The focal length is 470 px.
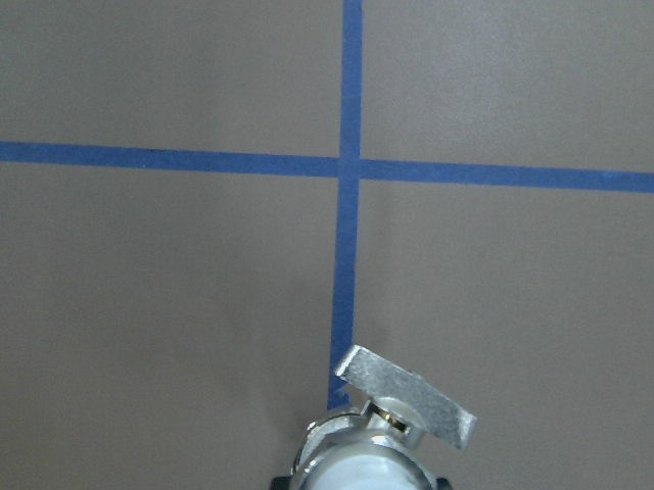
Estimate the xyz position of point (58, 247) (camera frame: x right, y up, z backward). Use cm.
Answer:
(-12.8, 0.0, -22.6)

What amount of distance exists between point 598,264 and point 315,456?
0.16 m

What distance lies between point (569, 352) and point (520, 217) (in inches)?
2.63

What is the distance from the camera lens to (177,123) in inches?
9.18

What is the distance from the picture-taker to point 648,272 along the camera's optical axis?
22.5 centimetres

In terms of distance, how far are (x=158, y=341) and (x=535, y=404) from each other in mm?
177

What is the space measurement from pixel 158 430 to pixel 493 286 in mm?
169

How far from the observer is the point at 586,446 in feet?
0.71

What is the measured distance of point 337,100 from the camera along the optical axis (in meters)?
0.23

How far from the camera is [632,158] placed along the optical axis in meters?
0.23

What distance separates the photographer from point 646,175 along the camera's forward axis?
23.0 centimetres

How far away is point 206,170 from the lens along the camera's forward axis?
0.23m

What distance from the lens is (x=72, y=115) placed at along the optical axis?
23.4 centimetres

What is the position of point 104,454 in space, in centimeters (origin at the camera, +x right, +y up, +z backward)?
(-10.2, -9.5, -21.7)

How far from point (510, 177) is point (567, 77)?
6.0 centimetres

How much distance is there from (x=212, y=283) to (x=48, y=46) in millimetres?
147

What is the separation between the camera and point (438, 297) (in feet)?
0.73

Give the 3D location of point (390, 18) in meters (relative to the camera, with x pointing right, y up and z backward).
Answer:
(0.032, 0.115, -0.239)
